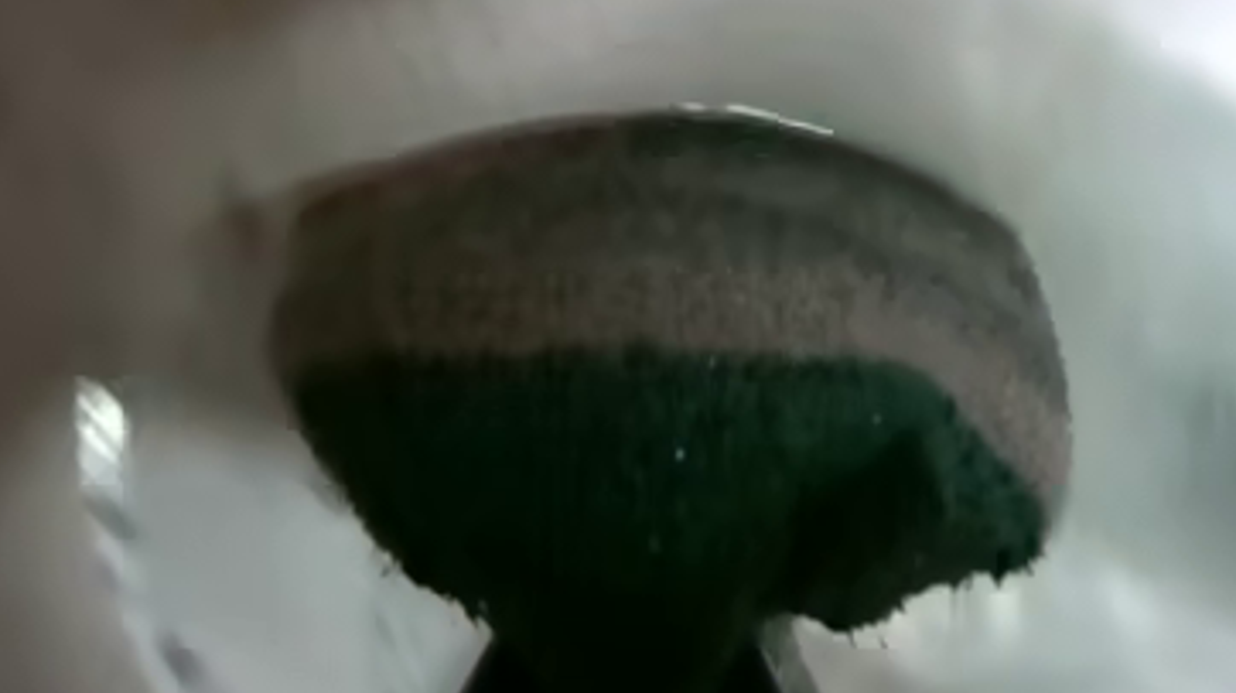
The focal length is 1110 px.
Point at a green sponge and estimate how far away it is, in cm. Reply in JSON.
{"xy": [664, 343], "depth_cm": 7.4}
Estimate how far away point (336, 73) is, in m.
0.076
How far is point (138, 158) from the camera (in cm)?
7.8
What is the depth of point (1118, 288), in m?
0.091
